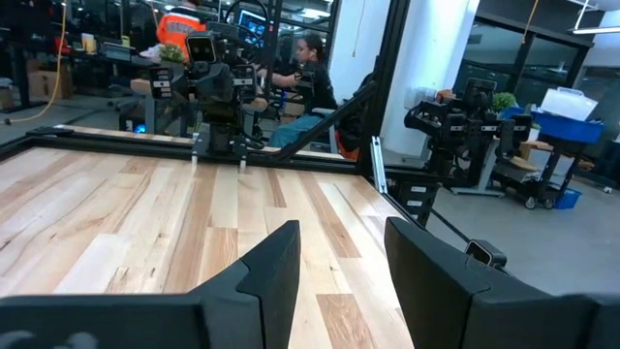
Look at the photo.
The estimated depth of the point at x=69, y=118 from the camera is 3.62 meters.
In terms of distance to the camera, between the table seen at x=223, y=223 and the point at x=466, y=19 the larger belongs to the point at x=466, y=19.
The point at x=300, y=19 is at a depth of 4.57 meters.
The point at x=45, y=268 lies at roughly 0.33 meters from the camera.
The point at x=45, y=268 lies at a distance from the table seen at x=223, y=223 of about 0.22 meters.
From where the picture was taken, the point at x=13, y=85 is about 3.81 meters away.
